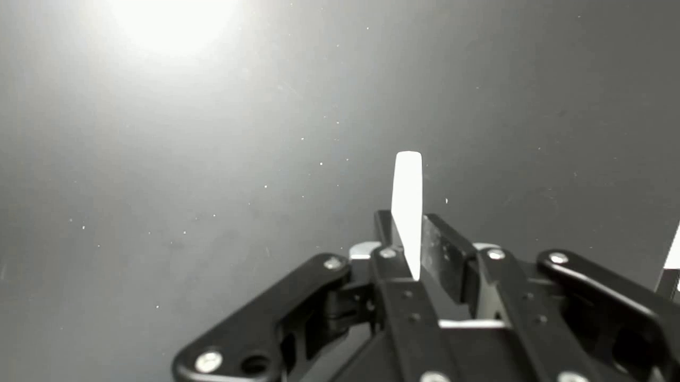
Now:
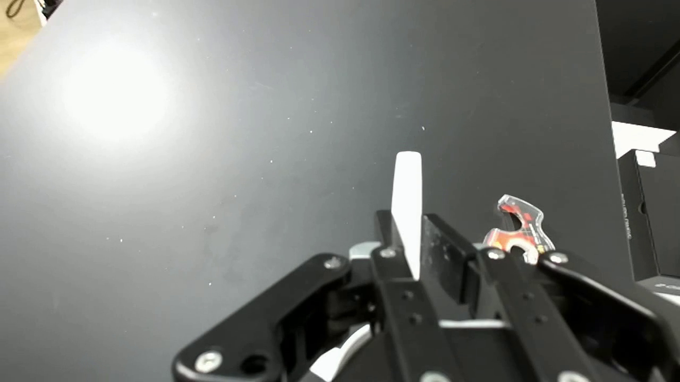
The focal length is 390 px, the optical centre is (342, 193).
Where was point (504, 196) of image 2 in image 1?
hidden
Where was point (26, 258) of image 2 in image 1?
out of view
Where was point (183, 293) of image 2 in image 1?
[128, 307]
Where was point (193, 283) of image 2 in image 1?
[142, 299]
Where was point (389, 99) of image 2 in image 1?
[423, 151]
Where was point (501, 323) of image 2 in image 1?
on the gripper
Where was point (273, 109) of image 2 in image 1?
[289, 122]
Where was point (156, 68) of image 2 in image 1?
[178, 26]
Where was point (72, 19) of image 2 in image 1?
out of view
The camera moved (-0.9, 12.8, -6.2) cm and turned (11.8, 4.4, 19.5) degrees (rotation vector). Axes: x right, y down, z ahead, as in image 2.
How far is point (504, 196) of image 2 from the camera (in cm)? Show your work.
Same point in image 1: hidden, so can't triangulate
Depth by eye ≈ 39.9 cm
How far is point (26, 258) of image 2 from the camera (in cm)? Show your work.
Same point in image 1: out of view, so can't triangulate
Depth by eye ≈ 35.0 cm
